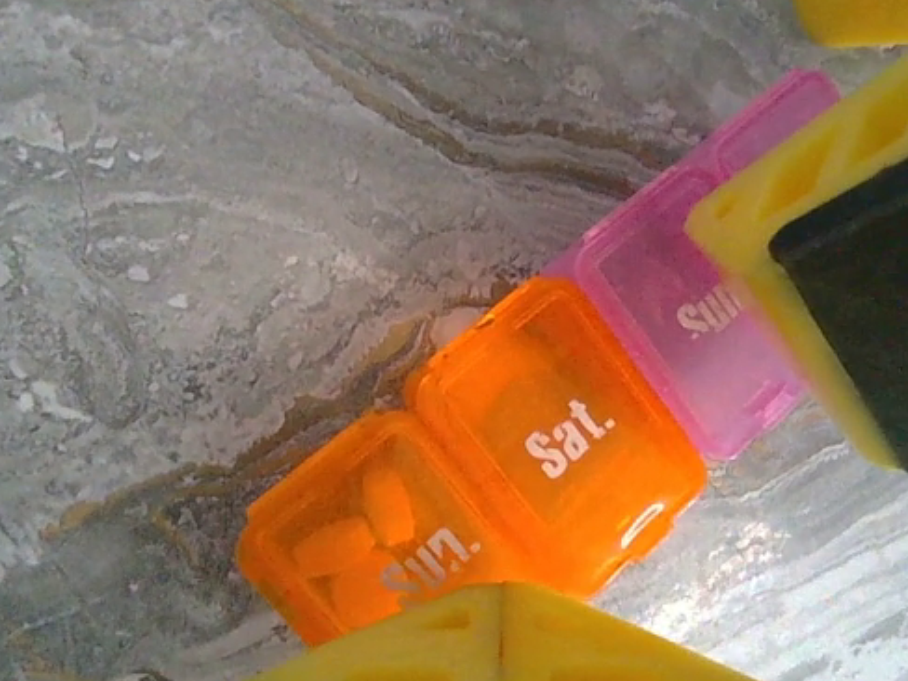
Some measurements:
> How long is the outer orange box at (x=547, y=417) in reality? Measure in inches. Digits only.
1.6
> How wide must the gripper open to fit around the outer orange box at (x=547, y=417)? Measure in inches. Digits only.
1.1
